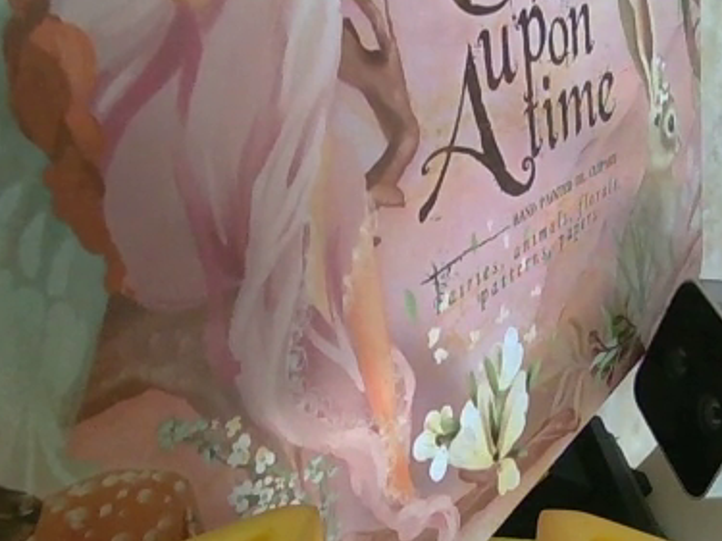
farther from viewpoint the spot at column 374, row 355 vs the spot at column 81, row 255 - the spot at column 374, row 355
farther from viewpoint the spot at column 507, row 430 vs the spot at column 8, row 77 - the spot at column 507, row 430
farther from viewpoint the spot at column 667, row 386 vs the spot at column 183, row 420 - the spot at column 667, row 386
range to the spot at column 93, row 14 - 3 inches
straight-line distance the spot at column 8, row 77 to the spot at column 507, row 430 - 4 inches
